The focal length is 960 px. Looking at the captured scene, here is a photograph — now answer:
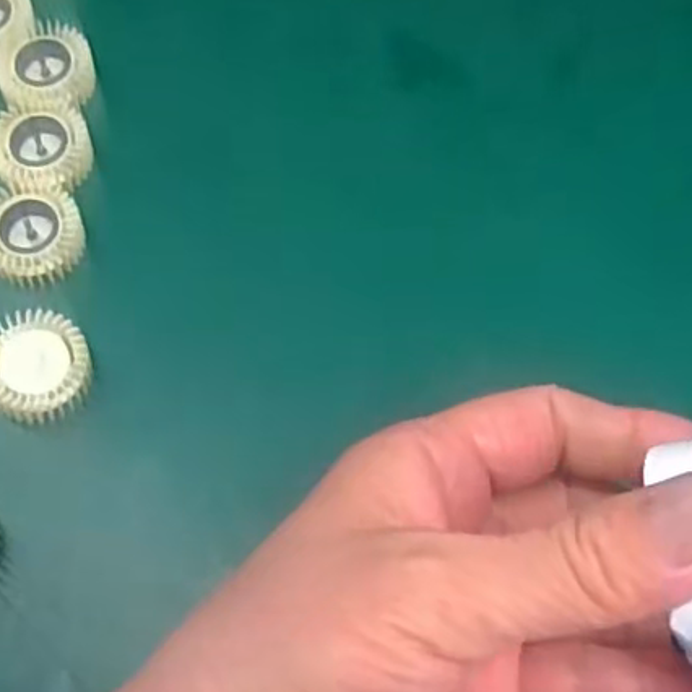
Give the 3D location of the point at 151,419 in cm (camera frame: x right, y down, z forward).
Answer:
(-5.7, 2.2, 27.9)

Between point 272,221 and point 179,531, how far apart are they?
0.102 metres

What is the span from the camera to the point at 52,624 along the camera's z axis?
261 millimetres

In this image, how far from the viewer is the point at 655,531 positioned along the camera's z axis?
175 millimetres

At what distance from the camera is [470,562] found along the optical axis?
0.567ft

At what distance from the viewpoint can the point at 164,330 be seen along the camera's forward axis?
28.8 centimetres

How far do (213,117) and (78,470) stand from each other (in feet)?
0.423

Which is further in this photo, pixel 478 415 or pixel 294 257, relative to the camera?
pixel 294 257

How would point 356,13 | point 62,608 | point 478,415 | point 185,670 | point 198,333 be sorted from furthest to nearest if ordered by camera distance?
point 356,13
point 198,333
point 62,608
point 478,415
point 185,670

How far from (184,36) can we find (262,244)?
0.091 metres

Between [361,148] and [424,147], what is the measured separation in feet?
0.068

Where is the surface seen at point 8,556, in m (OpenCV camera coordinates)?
(-0.096, 0.060, 0.262)

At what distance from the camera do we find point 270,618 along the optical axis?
17.2 centimetres

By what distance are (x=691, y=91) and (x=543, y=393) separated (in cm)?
16.6

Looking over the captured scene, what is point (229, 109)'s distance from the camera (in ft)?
1.076

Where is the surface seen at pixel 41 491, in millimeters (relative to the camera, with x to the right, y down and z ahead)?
(-88, 42, 269)

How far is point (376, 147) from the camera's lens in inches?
12.69

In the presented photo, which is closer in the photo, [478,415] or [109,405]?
[478,415]

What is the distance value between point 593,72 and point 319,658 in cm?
25.0

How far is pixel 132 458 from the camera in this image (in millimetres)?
275

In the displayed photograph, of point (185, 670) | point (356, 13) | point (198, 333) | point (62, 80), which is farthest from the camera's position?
point (356, 13)

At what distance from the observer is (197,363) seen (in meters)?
0.286

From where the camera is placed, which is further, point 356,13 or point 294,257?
point 356,13
